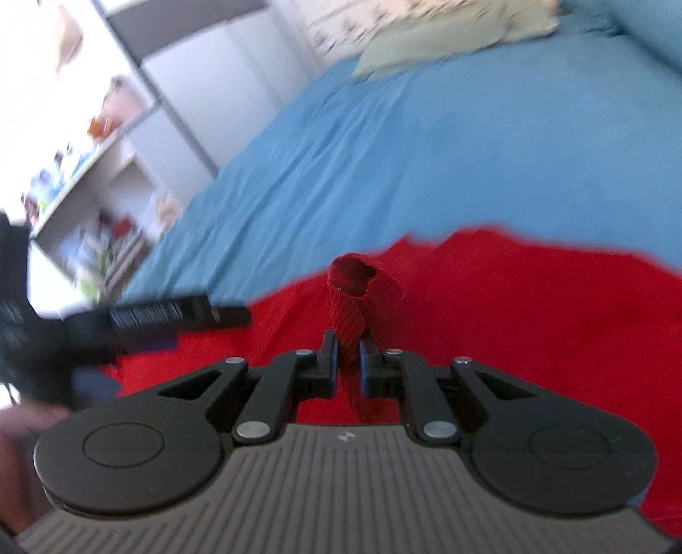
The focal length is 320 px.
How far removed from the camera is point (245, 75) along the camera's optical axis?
1.08 m

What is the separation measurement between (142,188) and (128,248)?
0.23 m

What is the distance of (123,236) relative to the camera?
3.254 ft

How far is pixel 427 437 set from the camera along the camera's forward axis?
56 mm

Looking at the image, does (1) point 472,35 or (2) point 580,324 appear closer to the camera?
(2) point 580,324

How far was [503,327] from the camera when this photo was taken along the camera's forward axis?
16.5cm

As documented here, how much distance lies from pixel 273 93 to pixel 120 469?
4.716 ft

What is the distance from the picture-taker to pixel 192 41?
87.2 cm

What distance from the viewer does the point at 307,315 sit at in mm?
231

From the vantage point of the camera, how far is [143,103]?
76.9cm

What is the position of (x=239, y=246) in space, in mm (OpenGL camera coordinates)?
(-145, 36, -413)

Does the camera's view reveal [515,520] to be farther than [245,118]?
No

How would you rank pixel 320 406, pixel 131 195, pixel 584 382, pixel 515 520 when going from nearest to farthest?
pixel 515 520, pixel 584 382, pixel 320 406, pixel 131 195

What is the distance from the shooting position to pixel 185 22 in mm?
833

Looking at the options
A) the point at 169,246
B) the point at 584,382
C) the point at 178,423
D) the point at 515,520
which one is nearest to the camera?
the point at 515,520

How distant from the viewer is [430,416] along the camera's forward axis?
0.06 meters

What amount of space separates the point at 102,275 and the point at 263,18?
1331 mm

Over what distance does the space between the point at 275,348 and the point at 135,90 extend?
1.05m

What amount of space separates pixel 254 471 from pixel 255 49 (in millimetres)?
1523

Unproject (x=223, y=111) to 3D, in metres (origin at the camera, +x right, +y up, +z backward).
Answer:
(-0.460, 0.603, -1.017)

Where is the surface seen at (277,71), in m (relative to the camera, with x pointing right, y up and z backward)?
(-0.313, 0.909, -1.207)

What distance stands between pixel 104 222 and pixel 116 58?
0.63 metres

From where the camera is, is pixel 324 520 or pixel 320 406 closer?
pixel 324 520
